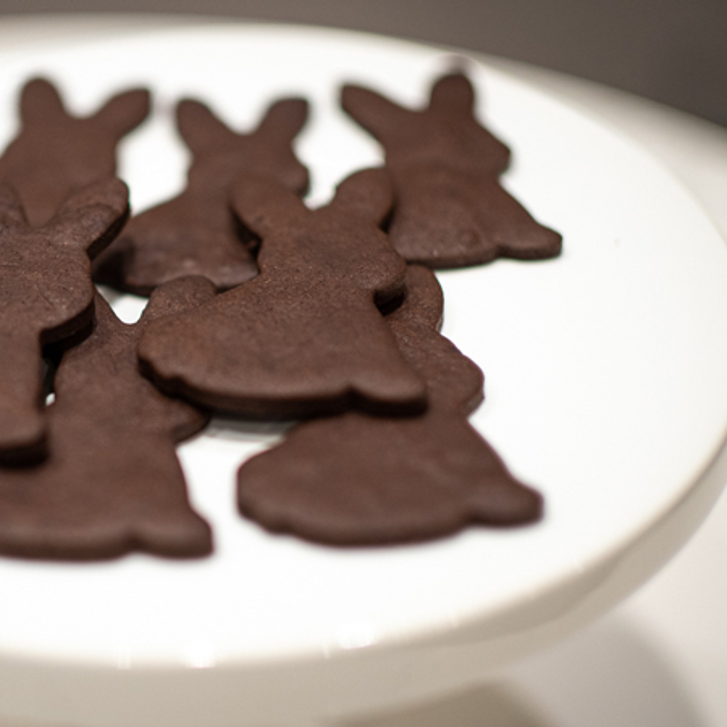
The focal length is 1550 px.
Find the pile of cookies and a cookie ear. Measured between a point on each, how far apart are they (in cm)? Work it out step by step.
Pile of cookies: pixel (91, 377), depth ≈ 32.6 cm
Cookie ear: pixel (91, 215), depth ≈ 35.6 cm
Gap in the image plane ≈ 3.7 cm
Depth gap = 35.6 − 32.6 = 3.0 cm
Straight-line distance = √(gap in the image plane² + depth gap²) = √(3.7² + 3.0²) = 4.8 cm
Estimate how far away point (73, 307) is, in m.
0.331
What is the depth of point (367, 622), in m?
0.282
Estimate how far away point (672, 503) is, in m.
0.303
